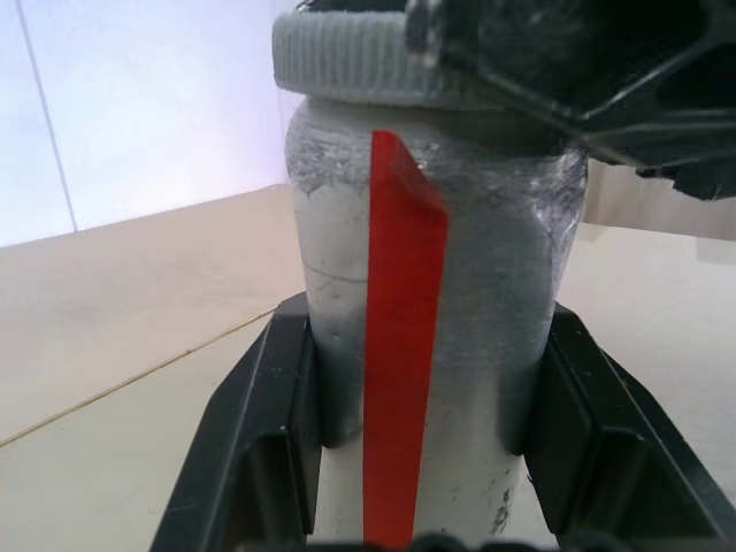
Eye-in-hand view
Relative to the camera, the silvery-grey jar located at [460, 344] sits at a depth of 6.2 centimetres.
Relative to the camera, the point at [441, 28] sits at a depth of 5.0 centimetres.
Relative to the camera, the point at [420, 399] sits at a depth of 6.6 centimetres.
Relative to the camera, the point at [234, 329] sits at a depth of 33.7 centimetres.
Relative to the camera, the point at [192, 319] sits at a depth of 35.0 centimetres.
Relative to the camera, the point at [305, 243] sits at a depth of 6.7 centimetres.
